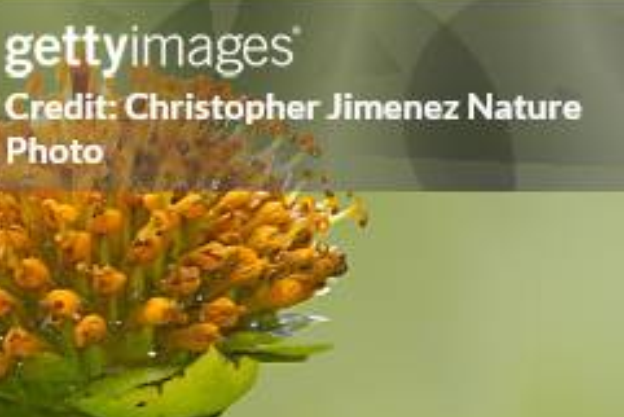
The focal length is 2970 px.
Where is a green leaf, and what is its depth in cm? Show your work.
Position in the image: (169, 392)
Opposite edges: (78, 410), (255, 376)
Span in pixels = √((255 − 78)² + (410 − 376)²) = 180 px
Physical span ≈ 1.2 cm
Depth = focal length × physical span ÷ span in pixels = 2970 × 1.2 ÷ 180 = 19.8 cm
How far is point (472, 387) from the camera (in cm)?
29.4
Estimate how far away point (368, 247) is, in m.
0.29
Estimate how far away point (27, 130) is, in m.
0.22
